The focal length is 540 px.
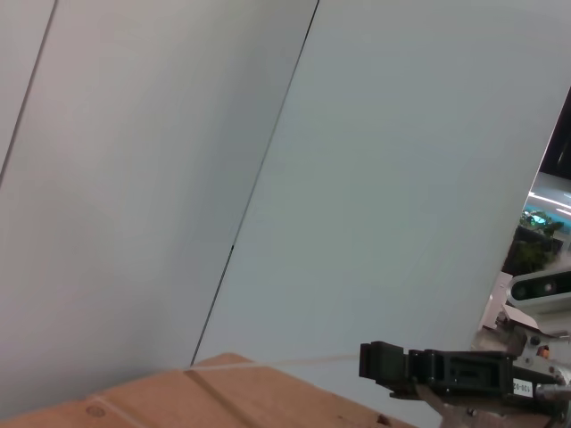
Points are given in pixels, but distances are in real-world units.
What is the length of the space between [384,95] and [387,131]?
0.052 meters

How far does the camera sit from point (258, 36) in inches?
30.97

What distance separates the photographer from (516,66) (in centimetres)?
71.0

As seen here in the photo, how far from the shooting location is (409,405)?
75.4cm

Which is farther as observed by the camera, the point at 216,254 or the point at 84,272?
the point at 216,254

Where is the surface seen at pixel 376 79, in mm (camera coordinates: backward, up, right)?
(-786, 197, 139)

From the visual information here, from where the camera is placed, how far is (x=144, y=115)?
2.341 feet

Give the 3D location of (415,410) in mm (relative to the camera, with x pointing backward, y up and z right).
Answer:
(-751, -267, 186)

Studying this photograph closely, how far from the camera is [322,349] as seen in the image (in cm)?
81.2

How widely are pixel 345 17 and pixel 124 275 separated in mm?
495

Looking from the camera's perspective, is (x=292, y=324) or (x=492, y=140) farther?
(x=292, y=324)

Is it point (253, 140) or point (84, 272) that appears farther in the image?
point (253, 140)

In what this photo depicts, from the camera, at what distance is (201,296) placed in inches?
34.48

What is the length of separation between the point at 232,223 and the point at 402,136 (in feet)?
0.968

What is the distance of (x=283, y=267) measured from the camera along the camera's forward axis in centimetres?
84.2

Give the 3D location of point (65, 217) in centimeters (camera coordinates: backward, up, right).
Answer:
(-69.0, -0.1, -27.0)

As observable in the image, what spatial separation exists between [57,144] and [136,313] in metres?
0.282

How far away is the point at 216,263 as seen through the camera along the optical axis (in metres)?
0.874

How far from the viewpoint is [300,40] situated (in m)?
0.836

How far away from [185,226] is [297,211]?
0.563ft

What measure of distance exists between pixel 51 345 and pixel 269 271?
12.78 inches
